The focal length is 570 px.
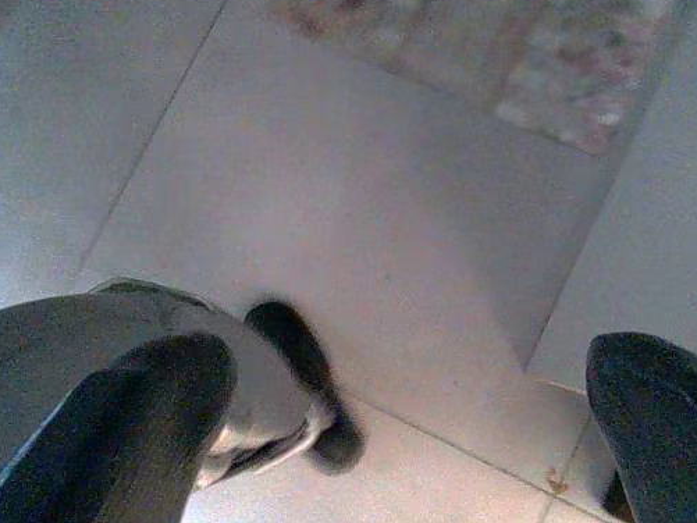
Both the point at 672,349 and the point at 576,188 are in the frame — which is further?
the point at 576,188

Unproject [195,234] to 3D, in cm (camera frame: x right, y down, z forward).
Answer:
(-17.2, -3.0, 64.3)

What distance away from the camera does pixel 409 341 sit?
0.61m

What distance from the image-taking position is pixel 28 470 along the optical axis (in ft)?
0.21

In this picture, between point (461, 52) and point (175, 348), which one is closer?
point (175, 348)

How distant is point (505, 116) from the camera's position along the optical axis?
2.122 feet

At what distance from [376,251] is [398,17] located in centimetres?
28.0

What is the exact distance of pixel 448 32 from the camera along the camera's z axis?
0.66 m

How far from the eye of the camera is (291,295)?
2.059ft

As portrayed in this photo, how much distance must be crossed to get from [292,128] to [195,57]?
14.3cm

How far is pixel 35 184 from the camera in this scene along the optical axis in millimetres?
661

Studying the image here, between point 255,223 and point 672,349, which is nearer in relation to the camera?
point 672,349

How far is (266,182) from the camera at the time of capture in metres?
0.65

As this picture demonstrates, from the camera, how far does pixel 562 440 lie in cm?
59.4

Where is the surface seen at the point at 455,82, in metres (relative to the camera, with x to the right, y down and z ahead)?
(0.125, -0.207, 0.656)

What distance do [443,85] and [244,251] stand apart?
0.30m

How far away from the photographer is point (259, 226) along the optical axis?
64.0cm

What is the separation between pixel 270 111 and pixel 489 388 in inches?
15.73

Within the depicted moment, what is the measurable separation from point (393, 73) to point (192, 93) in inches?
9.19

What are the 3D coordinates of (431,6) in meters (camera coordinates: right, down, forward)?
(0.099, -0.301, 0.669)

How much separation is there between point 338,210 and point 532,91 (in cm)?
26.5
